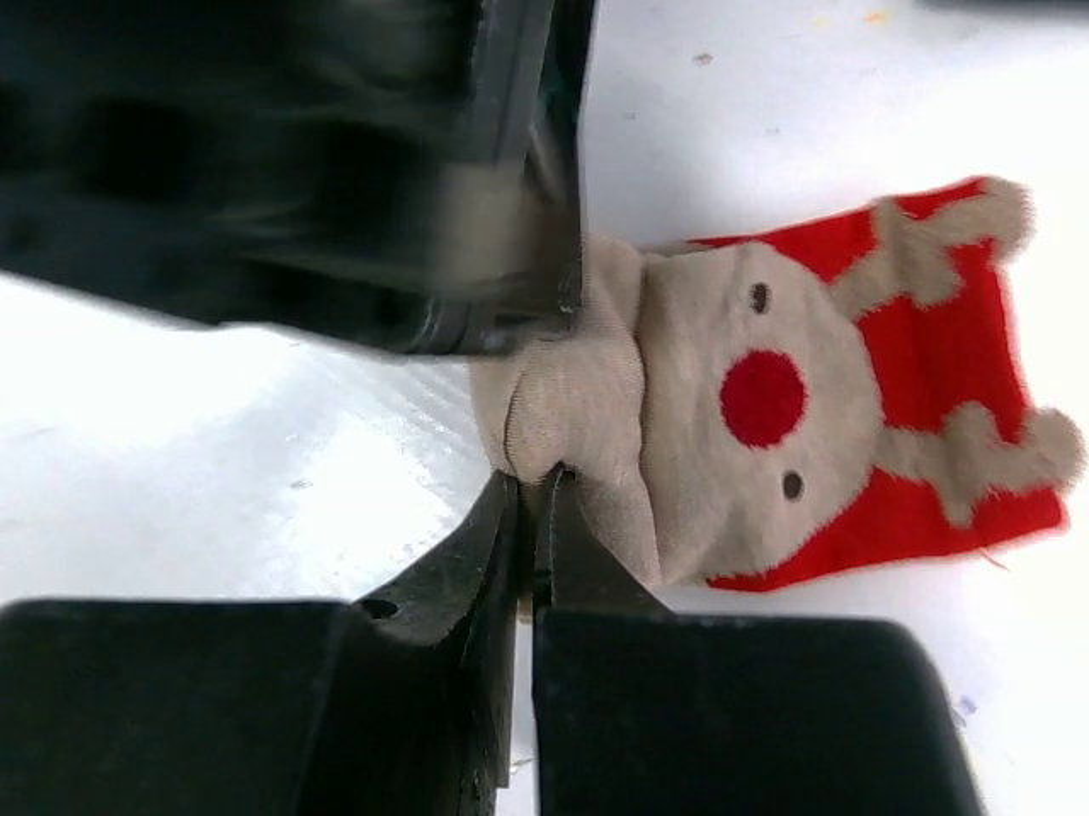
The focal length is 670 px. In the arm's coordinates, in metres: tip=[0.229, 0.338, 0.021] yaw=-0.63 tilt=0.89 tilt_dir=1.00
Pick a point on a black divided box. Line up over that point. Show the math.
Black divided box: at (133, 118)
Spot straight below the gripper: (541, 480)
Gap right in the image: about -0.016 m
Gap up in the image: about 0.037 m
Image right, in the arm's axes = (cos(yaw), sin(yaw)) = (cos(-0.63), sin(-0.63)) = (0.808, -0.589)
Image up, in the arm's axes = (-sin(yaw), cos(yaw)) = (0.589, 0.808)
Move = gap right * image right + gap up * image up = -0.016 * (0.808, -0.589) + 0.037 * (0.589, 0.808) = (0.009, 0.039) m
Target = tip + move = (0.229, 0.338) + (0.009, 0.039) = (0.238, 0.377) m
Length of the move = sqrt(0.009^2 + 0.039^2) = 0.040 m
Lined up before the move (within 0.02 m)? 0.040 >= 0.02, so no
